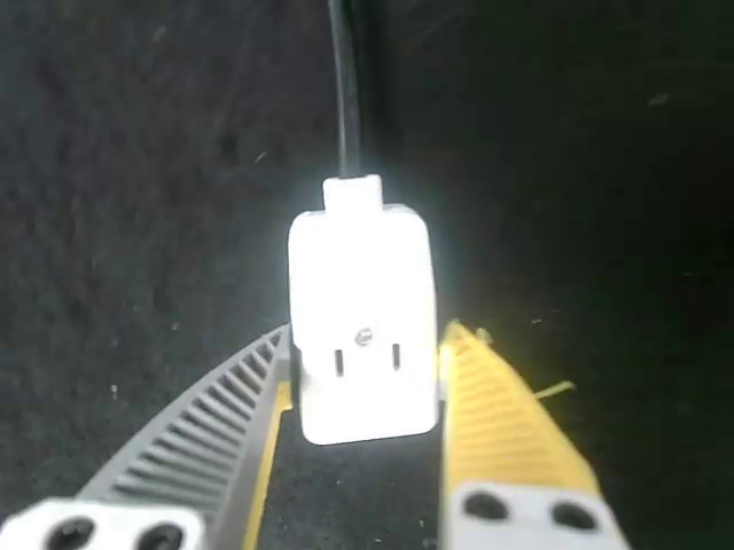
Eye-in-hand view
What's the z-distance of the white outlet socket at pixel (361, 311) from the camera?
11.2 centimeters

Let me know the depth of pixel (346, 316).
11.2 centimeters

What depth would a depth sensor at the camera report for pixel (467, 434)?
9.2 centimeters

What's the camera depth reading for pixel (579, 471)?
8.2 centimeters

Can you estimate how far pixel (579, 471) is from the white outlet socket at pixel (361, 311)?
5.1 centimeters

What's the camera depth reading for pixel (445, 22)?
11.0 centimeters

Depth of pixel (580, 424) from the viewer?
14.2 centimeters

